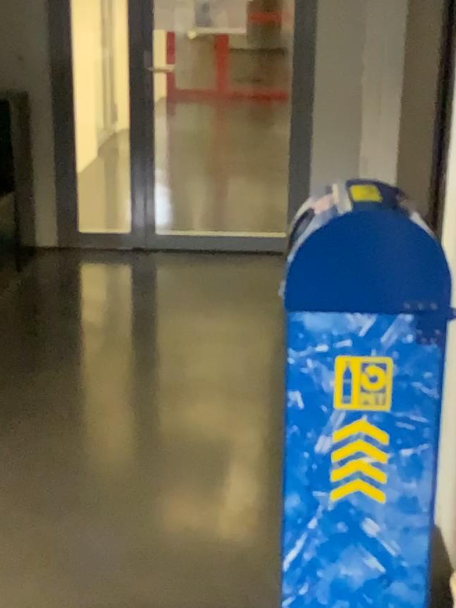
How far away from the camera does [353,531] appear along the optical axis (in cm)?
260

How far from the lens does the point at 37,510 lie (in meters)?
3.33

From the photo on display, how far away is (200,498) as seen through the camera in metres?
3.42

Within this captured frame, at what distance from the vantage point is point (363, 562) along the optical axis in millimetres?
2623

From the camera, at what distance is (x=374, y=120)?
197 inches

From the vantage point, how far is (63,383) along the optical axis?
171 inches

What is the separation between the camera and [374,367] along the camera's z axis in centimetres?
248

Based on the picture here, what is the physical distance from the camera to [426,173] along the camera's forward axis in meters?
4.25

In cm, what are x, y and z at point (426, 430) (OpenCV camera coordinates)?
(46, 29, 253)

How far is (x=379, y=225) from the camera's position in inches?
95.2
